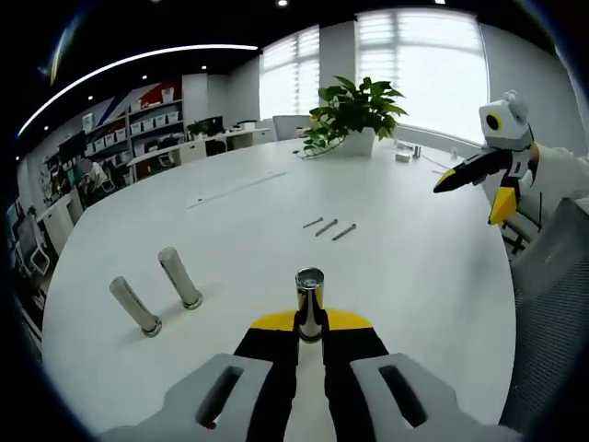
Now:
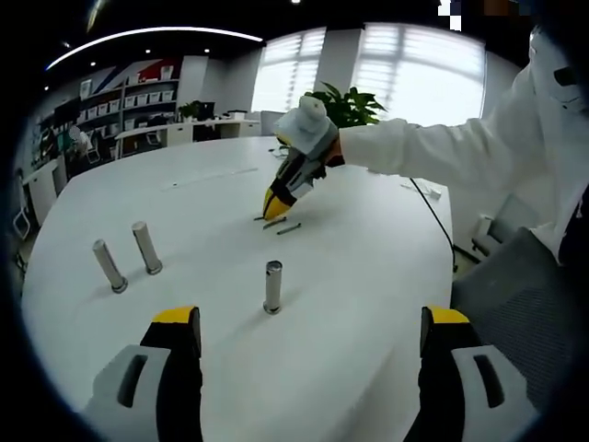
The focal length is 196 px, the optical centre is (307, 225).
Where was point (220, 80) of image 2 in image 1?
[223, 94]
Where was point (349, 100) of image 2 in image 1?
[364, 91]
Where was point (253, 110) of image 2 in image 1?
[262, 117]
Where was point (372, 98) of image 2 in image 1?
[388, 86]
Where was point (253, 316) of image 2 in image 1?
hidden
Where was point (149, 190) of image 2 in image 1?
[171, 210]
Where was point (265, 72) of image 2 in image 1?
[267, 78]
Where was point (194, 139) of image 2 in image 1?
[208, 154]
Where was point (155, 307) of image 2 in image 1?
[201, 349]
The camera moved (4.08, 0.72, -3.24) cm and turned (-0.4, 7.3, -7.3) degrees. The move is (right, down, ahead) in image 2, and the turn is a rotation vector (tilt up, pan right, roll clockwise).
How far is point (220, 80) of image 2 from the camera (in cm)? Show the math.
In image 1: (223, 94)
Lens distortion: too large to triangulate
Depth by eye ~ 375.8 cm
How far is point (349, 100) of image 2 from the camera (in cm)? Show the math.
In image 1: (364, 91)
Lens distortion: too large to triangulate
Depth by eye ~ 73.8 cm
